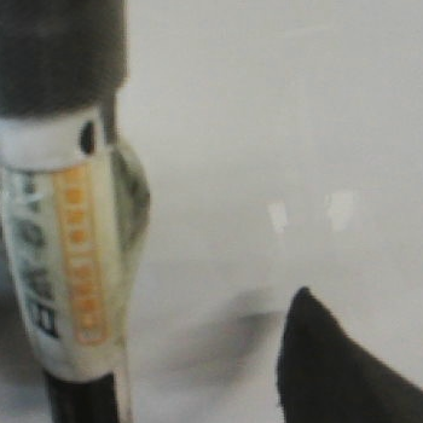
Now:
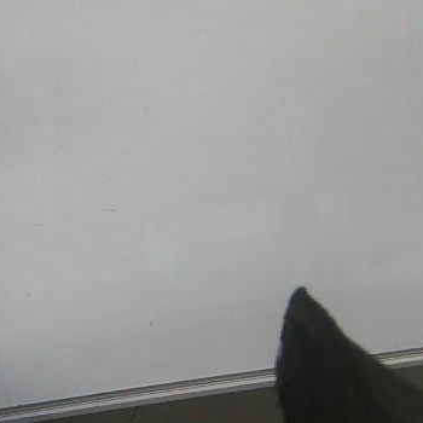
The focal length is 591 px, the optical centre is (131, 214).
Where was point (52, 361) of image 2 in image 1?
out of view
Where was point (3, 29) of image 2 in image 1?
out of view
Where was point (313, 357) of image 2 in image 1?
on the gripper
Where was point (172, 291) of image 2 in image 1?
out of view
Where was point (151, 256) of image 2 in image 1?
out of view
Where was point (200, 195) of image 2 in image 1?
out of view
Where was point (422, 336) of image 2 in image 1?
out of view
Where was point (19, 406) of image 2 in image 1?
out of view
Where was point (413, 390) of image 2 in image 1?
on the gripper
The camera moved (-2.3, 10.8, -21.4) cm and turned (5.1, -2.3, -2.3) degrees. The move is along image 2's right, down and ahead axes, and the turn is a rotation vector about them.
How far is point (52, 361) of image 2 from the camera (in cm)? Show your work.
In image 1: out of view, so can't triangulate
Depth by eye: about 43.1 cm
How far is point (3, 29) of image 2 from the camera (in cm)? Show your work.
In image 1: out of view, so can't triangulate
Depth by eye: about 31.3 cm
